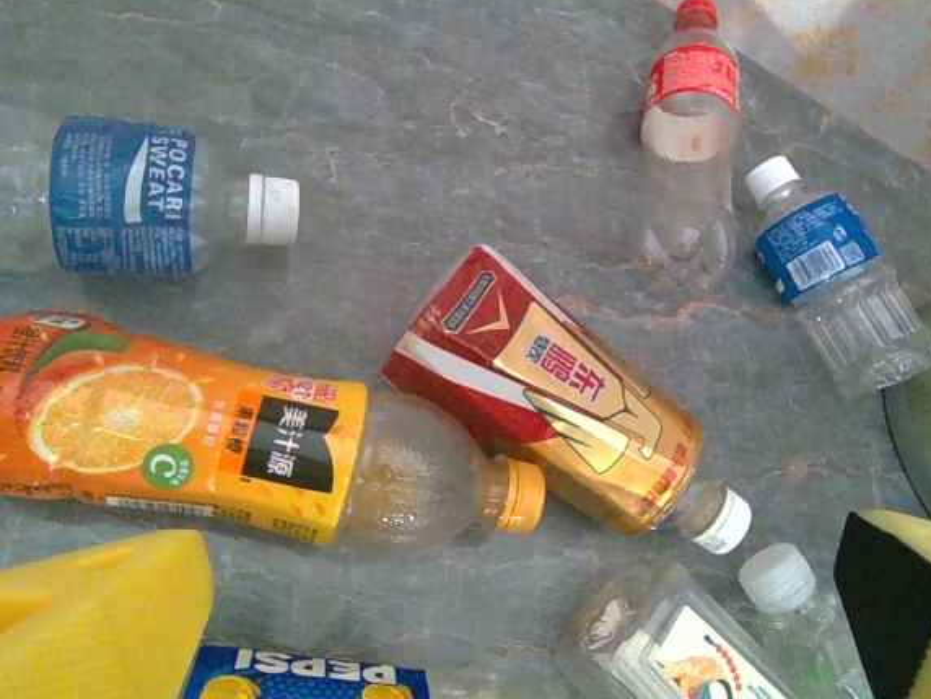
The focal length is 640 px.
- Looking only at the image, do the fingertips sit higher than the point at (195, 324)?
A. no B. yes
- A.
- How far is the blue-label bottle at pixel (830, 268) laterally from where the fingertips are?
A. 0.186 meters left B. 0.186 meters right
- B.
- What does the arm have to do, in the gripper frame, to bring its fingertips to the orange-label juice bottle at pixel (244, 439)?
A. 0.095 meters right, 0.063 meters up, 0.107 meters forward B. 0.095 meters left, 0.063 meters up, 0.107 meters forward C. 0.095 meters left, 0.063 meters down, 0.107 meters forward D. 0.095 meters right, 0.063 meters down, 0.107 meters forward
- C.
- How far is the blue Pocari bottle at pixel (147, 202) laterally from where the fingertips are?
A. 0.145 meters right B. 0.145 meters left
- B.
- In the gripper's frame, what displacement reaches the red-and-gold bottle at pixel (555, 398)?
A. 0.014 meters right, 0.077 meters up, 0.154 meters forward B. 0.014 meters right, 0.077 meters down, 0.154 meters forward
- B.
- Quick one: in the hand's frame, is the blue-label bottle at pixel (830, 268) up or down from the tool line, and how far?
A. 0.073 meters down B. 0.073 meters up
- A.
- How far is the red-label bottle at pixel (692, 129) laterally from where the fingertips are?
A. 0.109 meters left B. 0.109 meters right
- B.
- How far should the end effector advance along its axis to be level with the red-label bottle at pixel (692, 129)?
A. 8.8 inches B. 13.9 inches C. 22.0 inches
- B.
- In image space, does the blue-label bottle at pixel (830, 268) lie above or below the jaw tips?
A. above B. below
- A.
